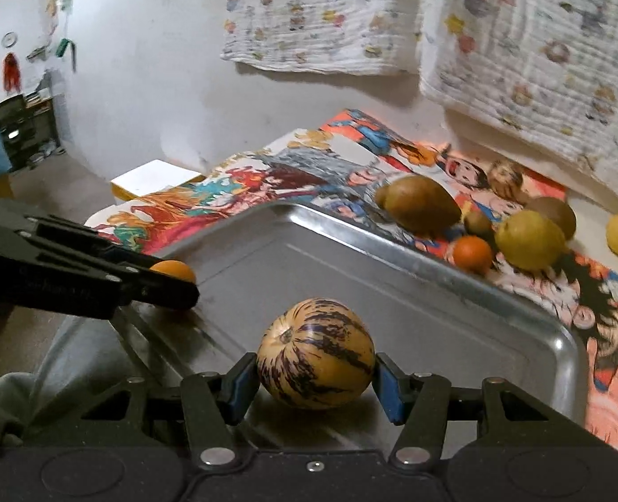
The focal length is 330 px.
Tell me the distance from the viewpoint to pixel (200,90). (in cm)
87

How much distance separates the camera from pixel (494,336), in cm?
20

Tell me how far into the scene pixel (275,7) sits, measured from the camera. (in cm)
56

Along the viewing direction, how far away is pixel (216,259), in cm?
26

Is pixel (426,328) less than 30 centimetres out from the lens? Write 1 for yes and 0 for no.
1

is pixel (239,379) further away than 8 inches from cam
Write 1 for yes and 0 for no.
0

